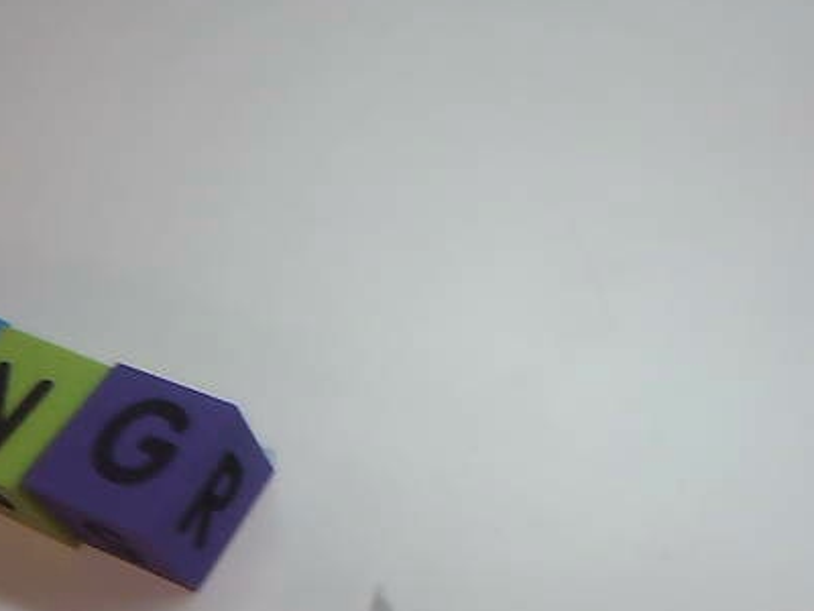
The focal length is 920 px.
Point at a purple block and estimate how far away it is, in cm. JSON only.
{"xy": [155, 473], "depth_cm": 29.8}
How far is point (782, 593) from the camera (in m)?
0.310
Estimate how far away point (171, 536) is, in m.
0.298
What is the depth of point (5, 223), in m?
0.443
